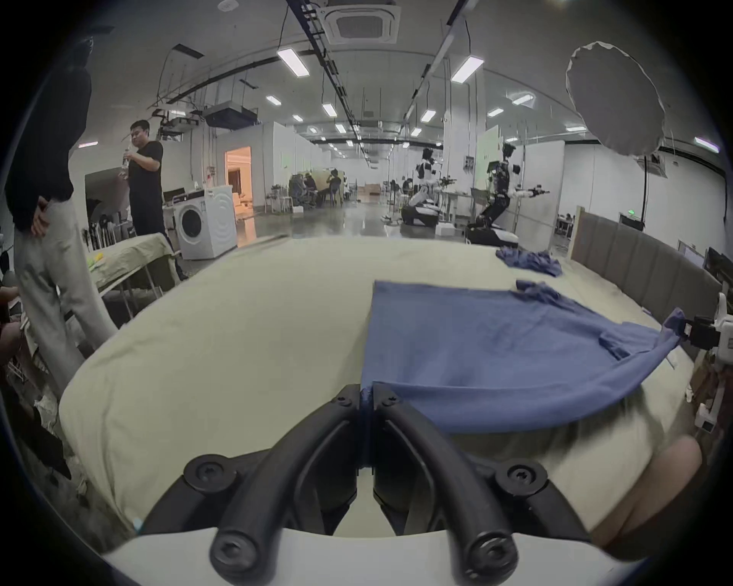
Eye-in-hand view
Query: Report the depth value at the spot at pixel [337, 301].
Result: It's roughly 0.469 meters from the lens.
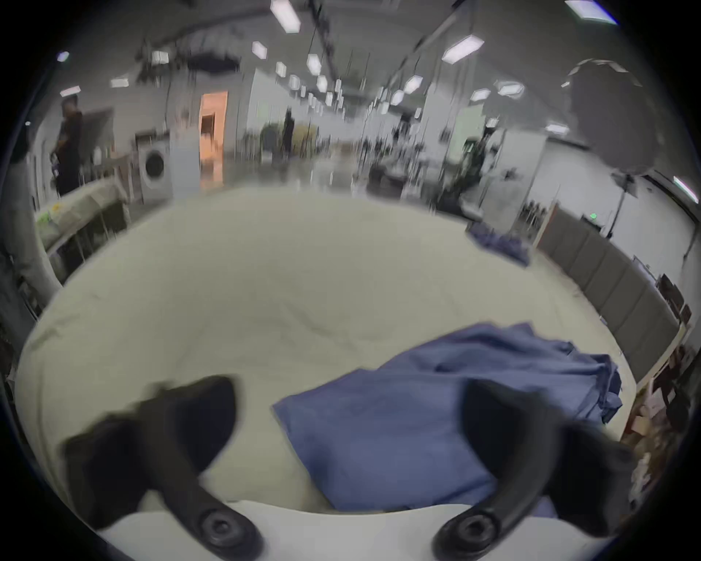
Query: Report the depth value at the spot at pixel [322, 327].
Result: It's roughly 0.246 meters from the lens.
